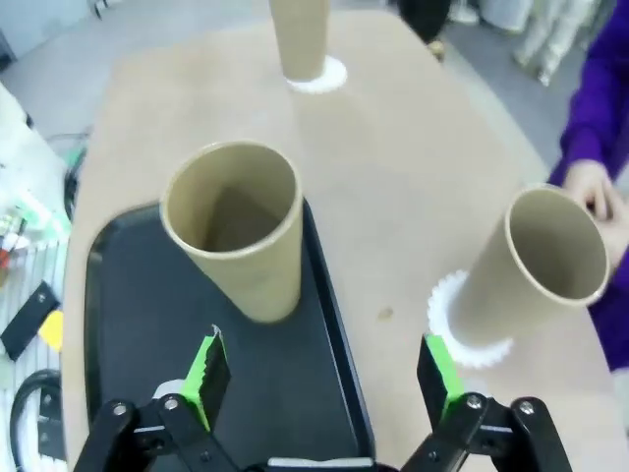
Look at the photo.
<question>Which is the closer of the two, the point at (x=376, y=412) or the point at (x=399, y=110)? Format: JSON</question>
<answer>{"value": "point at (x=376, y=412)"}</answer>
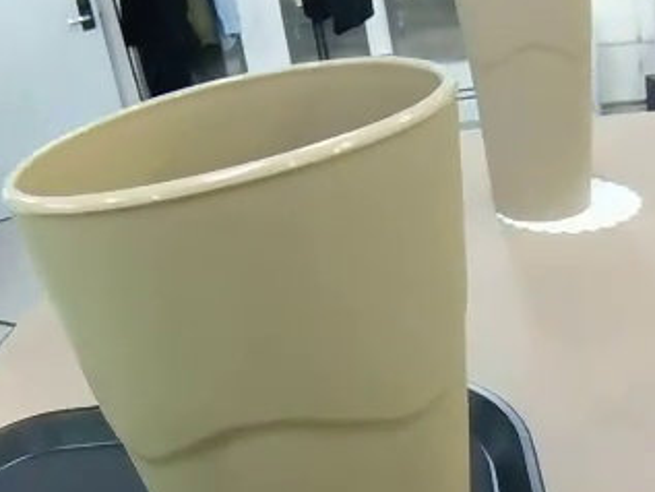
<question>Which is the closer of the two, the point at (x=182, y=56) or the point at (x=189, y=420)? Format: JSON</question>
<answer>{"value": "point at (x=189, y=420)"}</answer>
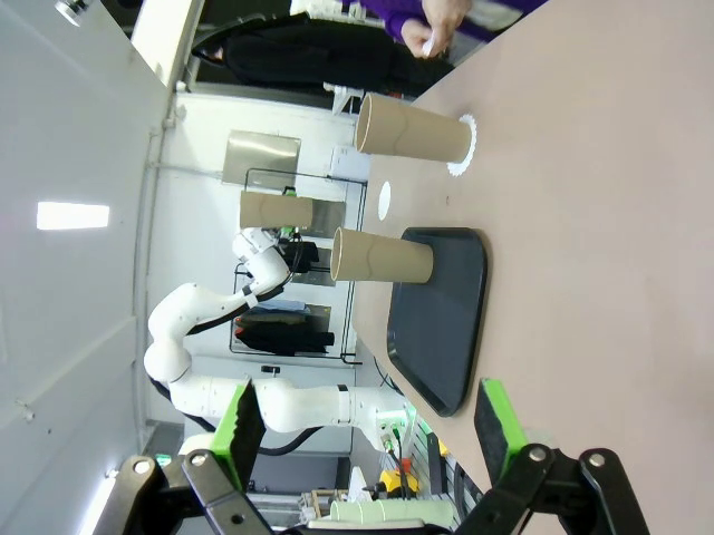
<question>Which is the closer of the two, the point at (x=147, y=143) or the point at (x=95, y=488)? Format: JSON</question>
<answer>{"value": "point at (x=95, y=488)"}</answer>
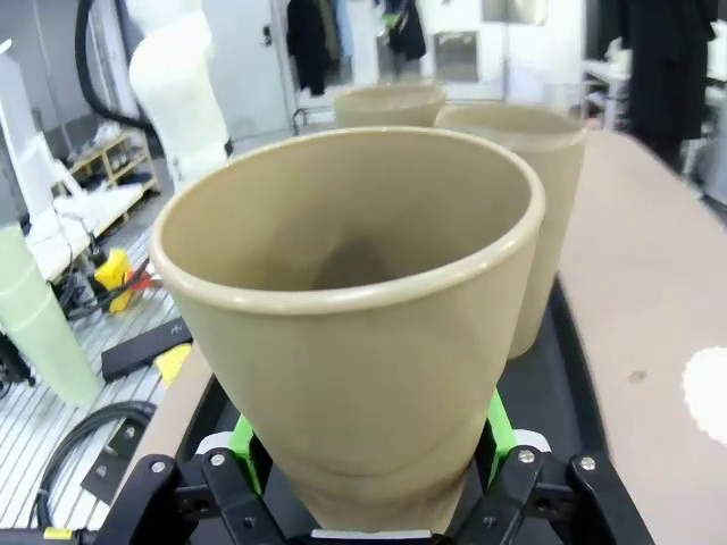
<question>Which is the closer of the two, the point at (x=705, y=159) or the point at (x=285, y=158)? Format: JSON</question>
<answer>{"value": "point at (x=285, y=158)"}</answer>
